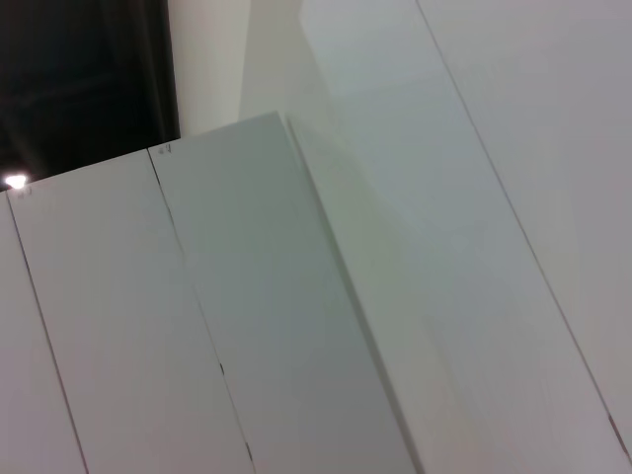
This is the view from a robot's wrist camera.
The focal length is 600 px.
### Where along the depth axis is the spot at pixel <408, 384>, counting from the camera?
Depth: 4.4 feet.

### What depth does the camera see the spot at pixel <548, 304> at?
Estimated at 2.4 feet.

### Find the real distance, not the image one, between the spot at pixel <548, 304> and the spot at pixel <528, 240>.
Around 0.3 feet.

### camera to the spot at pixel <361, 421> distance pls
I'd estimate 4.9 feet.

